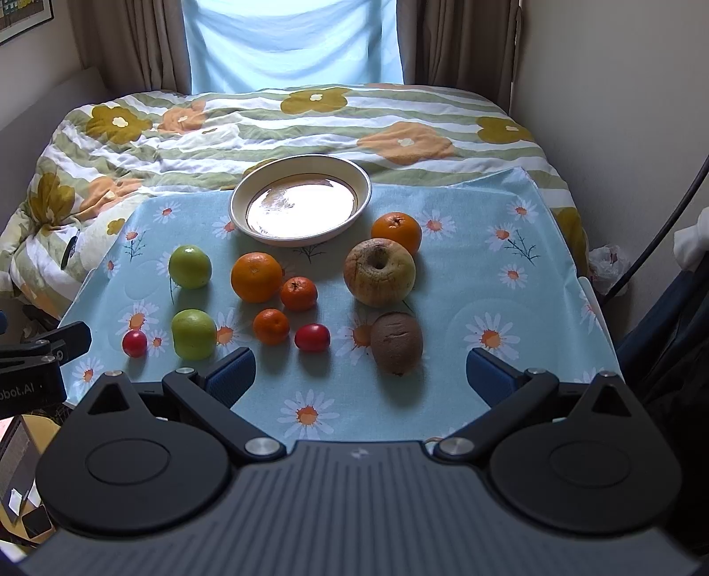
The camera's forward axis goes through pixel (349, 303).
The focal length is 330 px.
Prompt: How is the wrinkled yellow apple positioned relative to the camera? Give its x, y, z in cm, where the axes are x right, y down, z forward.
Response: [2.2, 0.1, 31.9]

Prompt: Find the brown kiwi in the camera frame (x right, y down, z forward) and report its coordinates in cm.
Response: [3.5, 6.9, 28.9]

